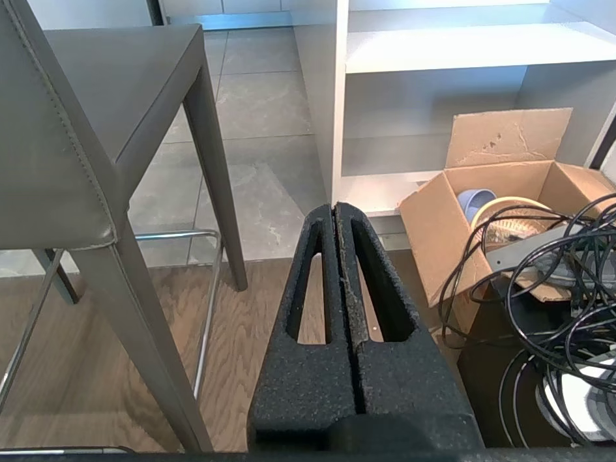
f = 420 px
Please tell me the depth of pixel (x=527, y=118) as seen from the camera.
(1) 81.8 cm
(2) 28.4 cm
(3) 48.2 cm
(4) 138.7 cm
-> (1) 81.8 cm
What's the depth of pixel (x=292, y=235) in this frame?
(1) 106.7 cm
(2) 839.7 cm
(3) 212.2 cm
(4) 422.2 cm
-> (1) 106.7 cm
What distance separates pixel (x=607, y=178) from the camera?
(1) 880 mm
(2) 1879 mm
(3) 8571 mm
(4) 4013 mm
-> (1) 880 mm
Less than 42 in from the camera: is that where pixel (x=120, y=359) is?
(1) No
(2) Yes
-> (2) Yes
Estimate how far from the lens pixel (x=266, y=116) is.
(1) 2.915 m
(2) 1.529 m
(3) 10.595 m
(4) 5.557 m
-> (2) 1.529 m
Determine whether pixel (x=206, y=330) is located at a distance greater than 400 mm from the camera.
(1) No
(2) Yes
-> (2) Yes
